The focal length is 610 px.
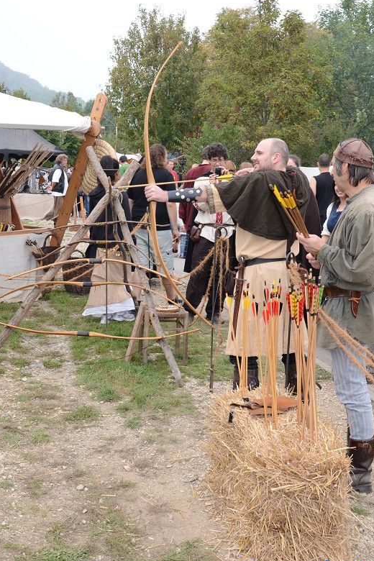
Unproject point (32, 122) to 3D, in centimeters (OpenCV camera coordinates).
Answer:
(-148, -151, 586)

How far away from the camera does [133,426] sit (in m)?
3.71

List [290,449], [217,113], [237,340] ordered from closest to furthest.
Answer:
[290,449] < [237,340] < [217,113]

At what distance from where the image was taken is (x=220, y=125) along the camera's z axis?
17.1 m

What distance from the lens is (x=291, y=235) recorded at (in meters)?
3.38

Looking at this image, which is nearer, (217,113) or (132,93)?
(217,113)

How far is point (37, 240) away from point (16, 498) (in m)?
4.81

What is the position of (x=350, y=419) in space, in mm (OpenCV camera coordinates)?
(765, 650, 2878)

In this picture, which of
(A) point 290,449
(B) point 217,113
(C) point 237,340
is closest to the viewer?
(A) point 290,449

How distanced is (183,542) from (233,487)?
0.31 metres

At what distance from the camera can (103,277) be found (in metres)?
6.09

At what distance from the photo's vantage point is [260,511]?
2.38m

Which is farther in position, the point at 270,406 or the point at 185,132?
the point at 185,132

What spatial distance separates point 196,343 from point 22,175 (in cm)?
320

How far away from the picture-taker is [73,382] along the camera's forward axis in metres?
4.51

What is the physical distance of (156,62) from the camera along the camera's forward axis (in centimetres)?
1925

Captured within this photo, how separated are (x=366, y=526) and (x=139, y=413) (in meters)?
1.68

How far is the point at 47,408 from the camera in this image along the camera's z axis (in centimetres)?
400

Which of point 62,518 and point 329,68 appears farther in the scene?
point 329,68

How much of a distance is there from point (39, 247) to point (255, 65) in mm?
8790

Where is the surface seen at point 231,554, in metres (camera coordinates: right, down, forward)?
(0.17, 1.08, 2.44)

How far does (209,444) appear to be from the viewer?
2.94 m

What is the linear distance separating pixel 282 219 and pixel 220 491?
56.3 inches
